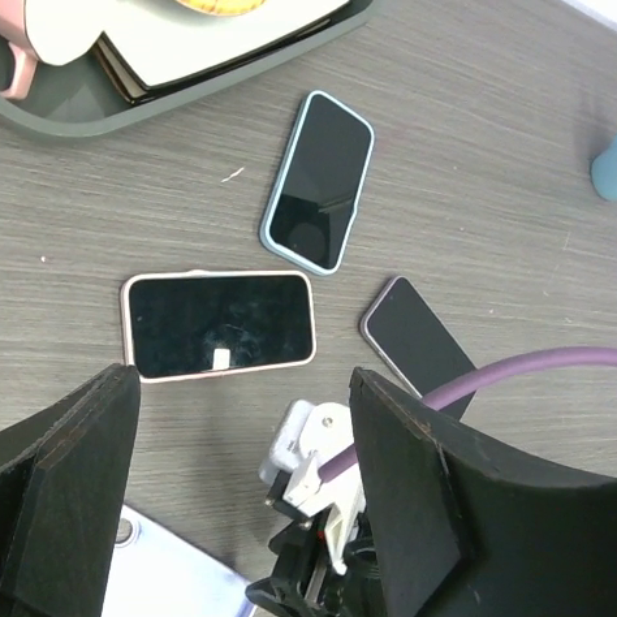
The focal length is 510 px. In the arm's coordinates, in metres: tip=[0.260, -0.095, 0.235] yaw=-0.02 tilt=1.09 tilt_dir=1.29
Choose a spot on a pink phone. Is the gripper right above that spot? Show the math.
Pink phone: at (218, 324)
Where the gripper would land: (99, 385)
Error right in the image ~ 0.080 m
Error up in the image ~ 0.045 m
Image right, in the arm's axes = (cos(yaw), sin(yaw)) = (cos(-0.02), sin(-0.02)) = (1.000, -0.020)
Image up, in the arm's axes = (-sin(yaw), cos(yaw)) = (0.020, 1.000)
Move = error right * image right + error up * image up = 0.080 * (1.000, -0.020) + 0.045 * (0.020, 1.000) = (0.081, 0.043) m
Target = tip + move = (0.260, -0.095) + (0.081, 0.043) = (0.341, -0.052) m
Distance to move = sqrt(0.081**2 + 0.043**2) = 0.092 m
Lined up (within 0.02 m)? 0.092 >= 0.02, so no
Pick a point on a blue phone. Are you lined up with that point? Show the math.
Blue phone: at (318, 182)
Where the gripper would land: (99, 385)
Error right in the image ~ 0.167 m
Error up in the image ~ 0.168 m
Image right, in the arm's axes = (cos(yaw), sin(yaw)) = (cos(-0.02), sin(-0.02)) = (1.000, -0.020)
Image up, in the arm's axes = (-sin(yaw), cos(yaw)) = (0.020, 1.000)
Move = error right * image right + error up * image up = 0.167 * (1.000, -0.020) + 0.168 * (0.020, 1.000) = (0.170, 0.165) m
Target = tip + move = (0.260, -0.095) + (0.170, 0.165) = (0.430, 0.070) m
Distance to move = sqrt(0.170**2 + 0.165**2) = 0.237 m
Lined up (within 0.02 m)? 0.237 >= 0.02, so no
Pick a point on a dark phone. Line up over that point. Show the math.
Dark phone: at (417, 341)
Where the gripper would land: (99, 385)
Error right in the image ~ 0.284 m
Error up in the image ~ 0.042 m
Image right, in the arm's axes = (cos(yaw), sin(yaw)) = (cos(-0.02), sin(-0.02)) = (1.000, -0.020)
Image up, in the arm's axes = (-sin(yaw), cos(yaw)) = (0.020, 1.000)
Move = error right * image right + error up * image up = 0.284 * (1.000, -0.020) + 0.042 * (0.020, 1.000) = (0.285, 0.036) m
Target = tip + move = (0.260, -0.095) + (0.285, 0.036) = (0.545, -0.059) m
Distance to move = sqrt(0.285**2 + 0.036**2) = 0.287 m
Lined up to begin with (within 0.02 m)? 0.287 >= 0.02, so no
